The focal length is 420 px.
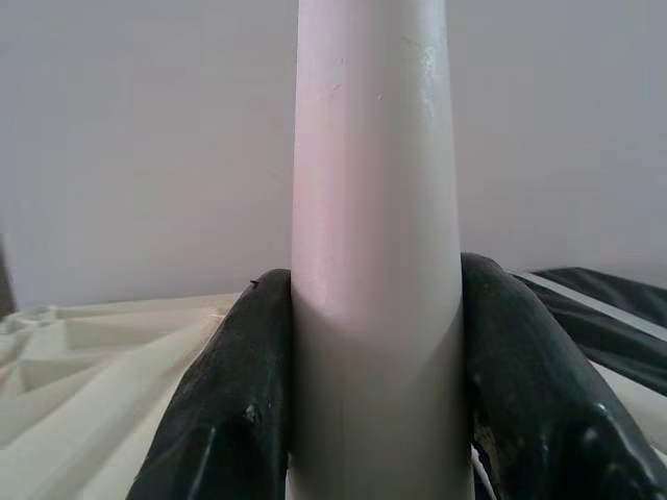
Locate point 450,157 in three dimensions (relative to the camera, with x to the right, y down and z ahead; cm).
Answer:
(2.2, -1.6, 7.9)

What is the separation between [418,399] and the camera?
0.221ft

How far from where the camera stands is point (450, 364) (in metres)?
0.070

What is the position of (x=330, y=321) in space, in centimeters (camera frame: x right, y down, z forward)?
(0.0, 1.3, 7.0)

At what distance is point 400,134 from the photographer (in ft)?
0.236

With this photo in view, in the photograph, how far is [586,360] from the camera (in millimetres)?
59

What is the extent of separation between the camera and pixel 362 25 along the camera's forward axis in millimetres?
75

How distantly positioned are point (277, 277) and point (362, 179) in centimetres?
2.6

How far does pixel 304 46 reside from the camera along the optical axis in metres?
0.082

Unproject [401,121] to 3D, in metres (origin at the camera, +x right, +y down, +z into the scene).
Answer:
(0.012, -0.021, 0.072)

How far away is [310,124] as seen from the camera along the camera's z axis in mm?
78

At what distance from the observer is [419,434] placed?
67mm

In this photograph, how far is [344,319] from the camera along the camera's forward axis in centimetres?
6.9

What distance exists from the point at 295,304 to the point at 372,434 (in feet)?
0.084

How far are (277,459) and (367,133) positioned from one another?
53 mm

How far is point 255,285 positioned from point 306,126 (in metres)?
0.032

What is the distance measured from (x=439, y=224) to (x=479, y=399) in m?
0.029
